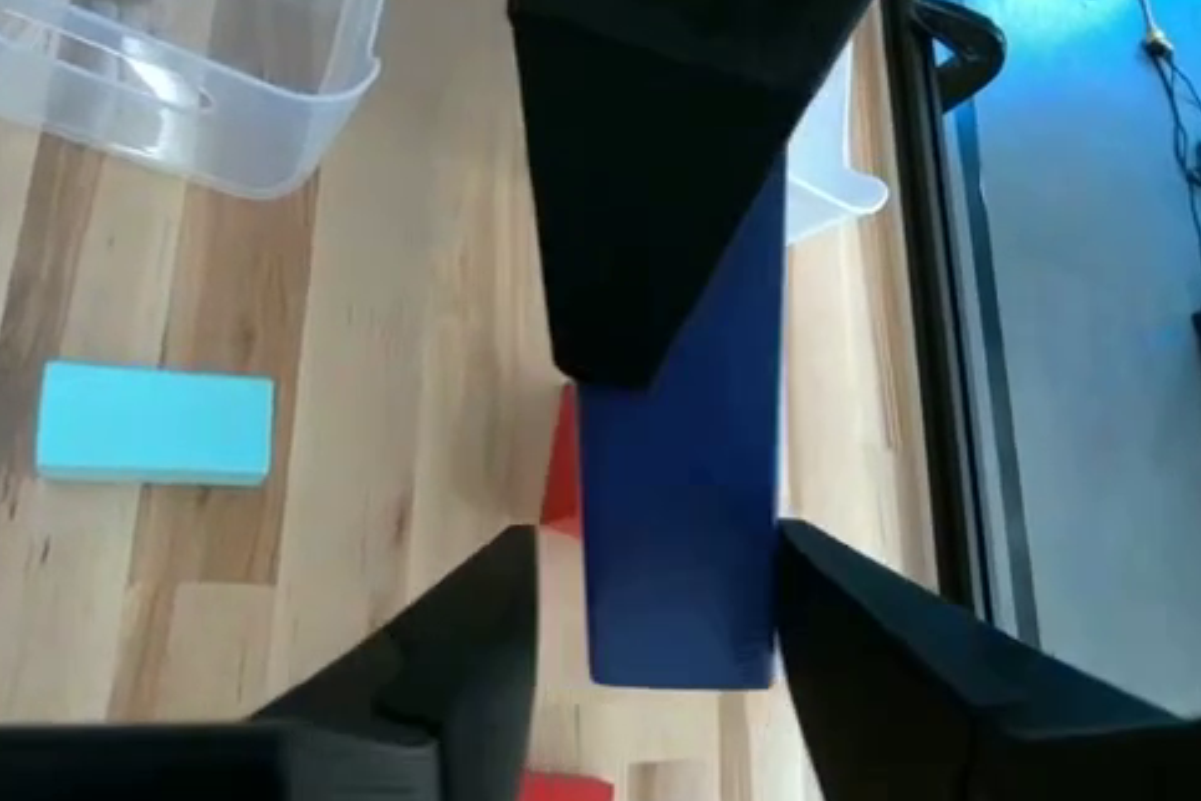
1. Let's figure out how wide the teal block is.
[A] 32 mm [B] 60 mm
[A] 32 mm
